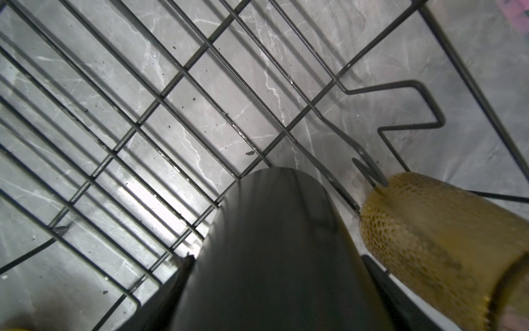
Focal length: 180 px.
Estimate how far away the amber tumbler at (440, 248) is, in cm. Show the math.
Actual size ≈ 6.3 cm
Edges: (415, 293), (472, 192)
Apparent size = √((472 - 415)² + (293 - 192)²) = 116 px
Depth = focal length · actual size / apparent size = 180 · 6.3 / 116 = 9.8 cm
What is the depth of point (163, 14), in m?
0.14
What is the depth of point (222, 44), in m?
0.15
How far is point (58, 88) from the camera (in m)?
0.14
